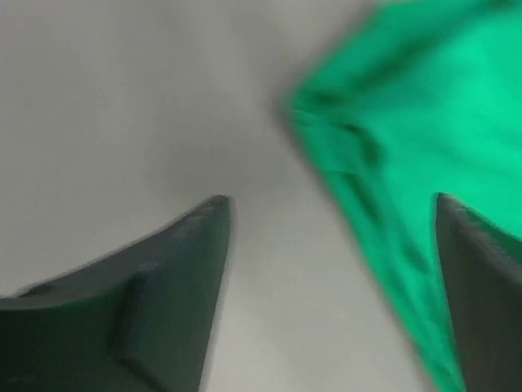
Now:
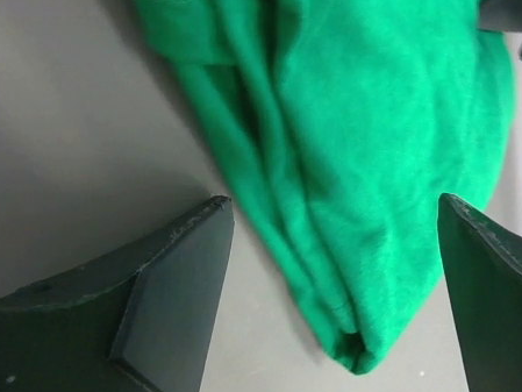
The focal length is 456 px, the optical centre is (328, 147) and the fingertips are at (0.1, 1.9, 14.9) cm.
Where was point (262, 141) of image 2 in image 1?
[380, 225]
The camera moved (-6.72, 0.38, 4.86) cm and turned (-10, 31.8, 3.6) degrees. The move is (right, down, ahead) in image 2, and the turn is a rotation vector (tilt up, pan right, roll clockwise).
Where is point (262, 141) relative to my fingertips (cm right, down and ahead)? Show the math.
Match in image 1: (380, 225)
Lens distortion: small
Corrected for the turn = (380, 225) rotated by (10, -31.8, -3.6) degrees = (116, 151)
Parallax in x = 116 - 262 = -146 px
Pixels from centre = 116 - 328 = -212 px
Depth = (focal length * move right - pixels from centre * move ahead) / parallax = (456 * (-6.72) - (-212) * 4.86) / (-146) = (-3064.32 - (-1030.32)) / (-146) = -2034 / (-146) = 13.9 cm
Right of the camera = (x - centre x) * depth / focal length = (262 - 328) * 13.9 / 456 = -2.0 cm
Down from the camera = (y - centre y) * depth / focal length = (141 - 147) * 13.9 / 456 = -0.2 cm
From the fingertips = (right, down, depth) - fingertips = (-2.0, -0.2, 13.9) - (0.1, 1.9, 14.9) = (-2.1, -2.1, -1.0) cm
Between the fingers? no
